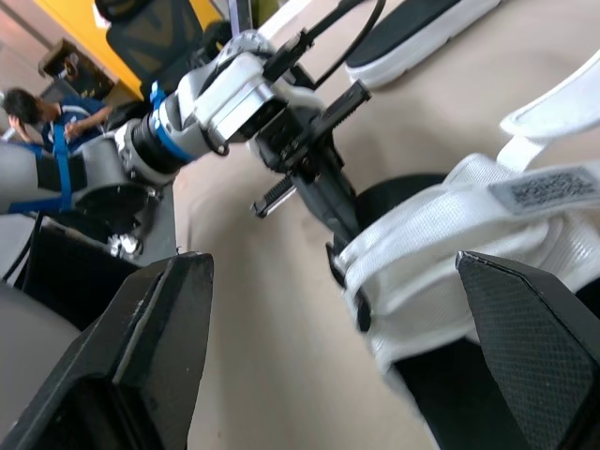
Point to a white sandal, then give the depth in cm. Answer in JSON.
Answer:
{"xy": [468, 220], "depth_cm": 13.8}

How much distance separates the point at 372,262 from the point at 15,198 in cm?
30.1

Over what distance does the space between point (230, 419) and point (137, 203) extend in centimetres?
23.2

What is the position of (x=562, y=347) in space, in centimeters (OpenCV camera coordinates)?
(4.6, 2.1, 6.2)

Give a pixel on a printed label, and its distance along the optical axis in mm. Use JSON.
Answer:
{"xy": [548, 188], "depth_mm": 140}

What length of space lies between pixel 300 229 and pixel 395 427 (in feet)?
0.566

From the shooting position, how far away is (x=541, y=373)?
0.068m

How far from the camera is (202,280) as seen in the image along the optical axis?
9.0cm

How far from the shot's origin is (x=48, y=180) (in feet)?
1.030

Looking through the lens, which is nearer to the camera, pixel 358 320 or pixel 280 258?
pixel 358 320

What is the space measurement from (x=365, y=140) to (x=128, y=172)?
21.7 cm

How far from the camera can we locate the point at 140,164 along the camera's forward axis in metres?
0.329

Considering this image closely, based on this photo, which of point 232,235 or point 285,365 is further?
point 232,235

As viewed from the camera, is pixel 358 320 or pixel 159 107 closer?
pixel 358 320

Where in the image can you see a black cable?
(364, 33)

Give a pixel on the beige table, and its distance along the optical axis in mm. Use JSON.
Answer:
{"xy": [263, 319], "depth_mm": 270}

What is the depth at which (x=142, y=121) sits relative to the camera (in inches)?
13.00

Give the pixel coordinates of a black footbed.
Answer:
(442, 393)

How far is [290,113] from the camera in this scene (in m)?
0.236

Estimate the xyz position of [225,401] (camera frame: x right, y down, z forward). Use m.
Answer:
(-0.049, 0.118, 0.243)

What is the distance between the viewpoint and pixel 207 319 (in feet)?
0.303

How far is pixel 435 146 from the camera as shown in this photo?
271mm
